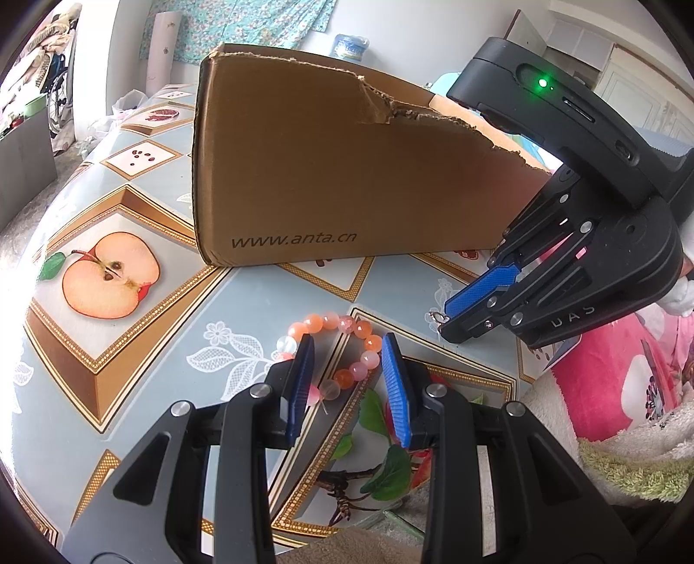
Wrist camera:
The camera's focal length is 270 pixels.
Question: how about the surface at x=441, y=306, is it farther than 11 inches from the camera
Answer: nope

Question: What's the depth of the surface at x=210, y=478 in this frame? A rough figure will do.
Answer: Its depth is about 0.07 meters.

